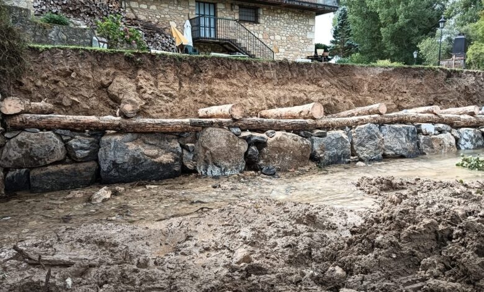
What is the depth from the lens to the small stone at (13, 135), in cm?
532.8
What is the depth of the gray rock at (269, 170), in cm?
673.0
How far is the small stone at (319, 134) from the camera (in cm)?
754.7
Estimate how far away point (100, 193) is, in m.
4.953
